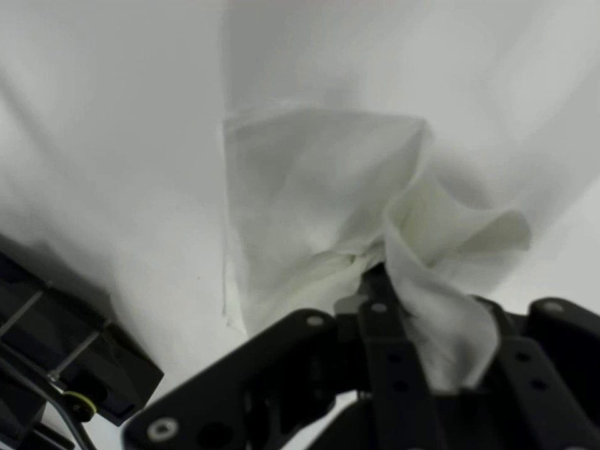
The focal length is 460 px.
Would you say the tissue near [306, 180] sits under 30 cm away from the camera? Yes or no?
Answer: yes
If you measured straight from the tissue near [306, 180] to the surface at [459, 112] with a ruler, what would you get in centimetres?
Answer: 5.7
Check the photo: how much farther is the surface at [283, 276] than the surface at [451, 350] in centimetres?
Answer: 7.6
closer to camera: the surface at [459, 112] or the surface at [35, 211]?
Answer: surface at [459, 112]
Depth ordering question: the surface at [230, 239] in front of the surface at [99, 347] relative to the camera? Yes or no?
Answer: yes
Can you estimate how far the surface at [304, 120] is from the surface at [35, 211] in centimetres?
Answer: 14.4
